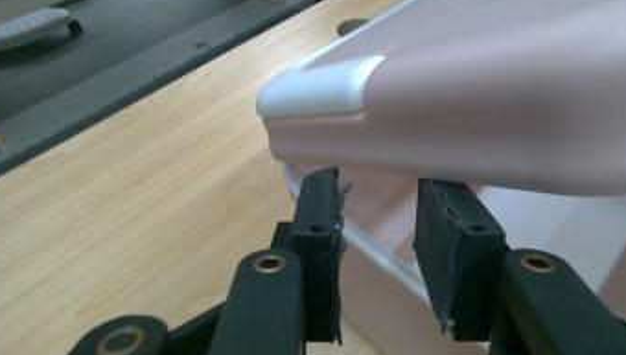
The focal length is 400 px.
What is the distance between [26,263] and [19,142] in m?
1.242

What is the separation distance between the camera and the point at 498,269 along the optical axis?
0.242 ft

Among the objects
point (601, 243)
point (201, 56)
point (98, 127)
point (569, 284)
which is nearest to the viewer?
point (569, 284)

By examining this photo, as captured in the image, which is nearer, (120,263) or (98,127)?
(120,263)

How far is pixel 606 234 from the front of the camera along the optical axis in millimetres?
264

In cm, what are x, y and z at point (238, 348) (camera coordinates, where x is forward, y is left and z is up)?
(5.2, 1.0, -2.2)

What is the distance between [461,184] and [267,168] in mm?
272

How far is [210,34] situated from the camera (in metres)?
1.606

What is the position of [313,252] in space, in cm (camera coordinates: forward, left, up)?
(7.5, 0.0, -1.4)

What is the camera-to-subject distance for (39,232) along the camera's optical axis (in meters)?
0.334

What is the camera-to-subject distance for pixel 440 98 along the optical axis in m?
0.084

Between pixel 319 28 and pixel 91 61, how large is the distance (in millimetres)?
1395

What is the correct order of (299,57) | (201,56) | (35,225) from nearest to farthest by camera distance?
(35,225) → (299,57) → (201,56)

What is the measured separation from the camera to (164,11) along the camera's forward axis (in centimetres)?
174.9

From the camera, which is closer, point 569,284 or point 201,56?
point 569,284

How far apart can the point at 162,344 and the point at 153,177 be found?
324 millimetres

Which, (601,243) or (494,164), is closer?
(494,164)

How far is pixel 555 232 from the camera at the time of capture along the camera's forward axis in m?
0.266

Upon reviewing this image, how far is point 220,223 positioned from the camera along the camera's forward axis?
0.321m

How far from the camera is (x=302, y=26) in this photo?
1.627 feet

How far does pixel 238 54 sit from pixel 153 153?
6.46 inches

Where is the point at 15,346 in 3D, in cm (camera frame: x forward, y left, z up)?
(27.4, 19.6, -11.2)

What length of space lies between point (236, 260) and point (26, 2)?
1273mm
